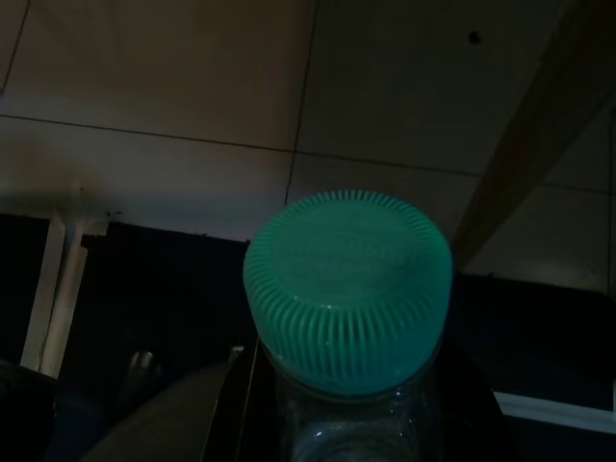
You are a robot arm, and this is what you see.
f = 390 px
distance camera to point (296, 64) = 72 centimeters
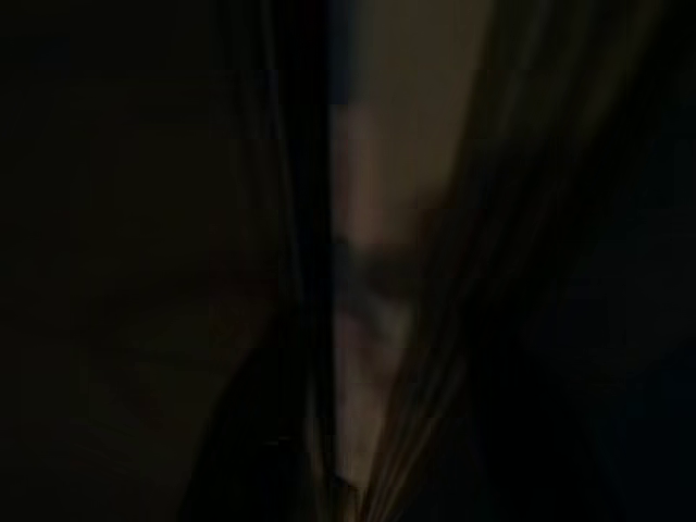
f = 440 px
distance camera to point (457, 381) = 11 centimeters
